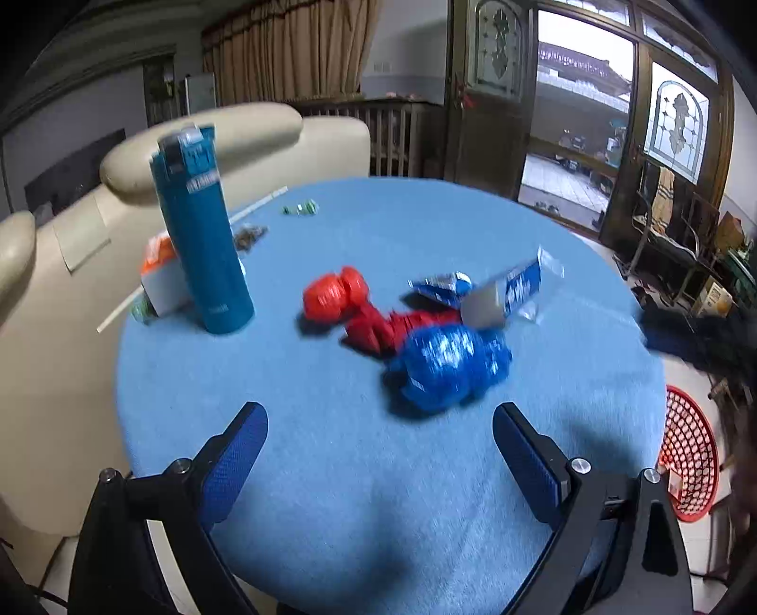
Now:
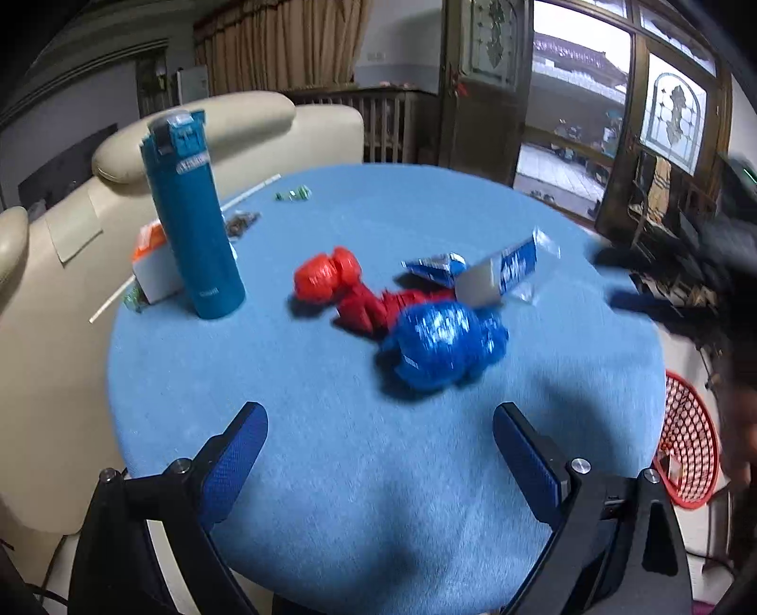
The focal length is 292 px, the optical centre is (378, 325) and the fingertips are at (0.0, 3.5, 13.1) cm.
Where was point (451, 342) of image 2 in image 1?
[457, 366]
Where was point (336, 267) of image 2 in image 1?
[345, 287]
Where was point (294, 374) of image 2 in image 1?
[302, 392]
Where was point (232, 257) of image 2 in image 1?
[241, 273]
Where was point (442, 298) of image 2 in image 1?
[447, 320]
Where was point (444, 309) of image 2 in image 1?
[449, 332]
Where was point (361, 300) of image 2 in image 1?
[369, 321]
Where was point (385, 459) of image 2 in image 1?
[391, 476]
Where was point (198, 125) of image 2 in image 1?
[208, 143]
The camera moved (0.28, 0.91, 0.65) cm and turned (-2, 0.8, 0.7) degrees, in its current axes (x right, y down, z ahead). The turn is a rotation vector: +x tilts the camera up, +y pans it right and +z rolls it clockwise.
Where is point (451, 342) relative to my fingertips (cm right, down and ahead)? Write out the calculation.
Match in image 1: (457, 366)
Lens distortion: small
Corrected for the turn = (457, 366) rotated by (2, -0.8, -0.7) degrees = (453, 355)
Parallax in y = 355 − 342 = 13 px
Pixels from centre = 355 − 325 = 30 px
Depth = (focal length × move down − pixels from centre × move ahead) / parallax = (292 × 0.91 − 30 × 0.65) / 13 = (265.72 − 19.5) / 13 = 246.22 / 13 = 18.9 cm
Right of the camera ≈ 4.9 cm
Down from the camera ≈ 1.2 cm
Offset = (right, down, depth) − fingertips = (4.9, 1.2, 18.9) − (0.0, 3.5, 13.1) = (4.9, -2.3, 5.8) cm
Between the fingers? no
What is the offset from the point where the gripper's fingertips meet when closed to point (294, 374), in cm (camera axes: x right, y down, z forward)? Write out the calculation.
Match in image 1: (302, 392)
Lens distortion: small
Corrected for the turn = (302, 392) rotated by (2, -0.8, -0.7) degrees = (299, 383)
Parallax in y = 383 − 374 = 9 px, too small to triangulate
Depth ≈ 24.2 cm
Right of the camera ≈ -7.2 cm
Down from the camera ≈ 4.3 cm
Offset = (right, down, depth) − fingertips = (-7.2, 4.3, 24.2) − (0.0, 3.5, 13.1) = (-7.2, 0.8, 11.1) cm
Between the fingers? no
